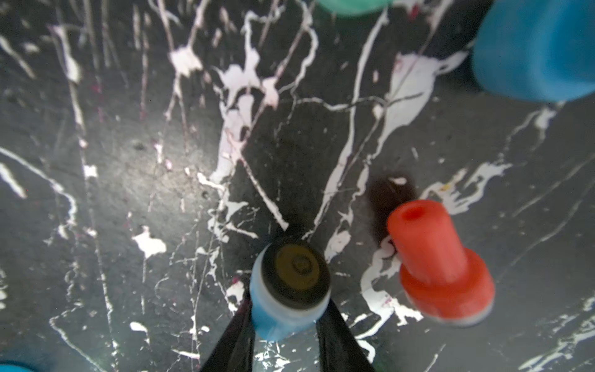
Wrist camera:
Estimate the camera's range to the red cap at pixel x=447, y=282.
63 mm.
With depth held fixed, what translation aligns the gripper with the red cap?
48 mm to the right / 36 mm up.
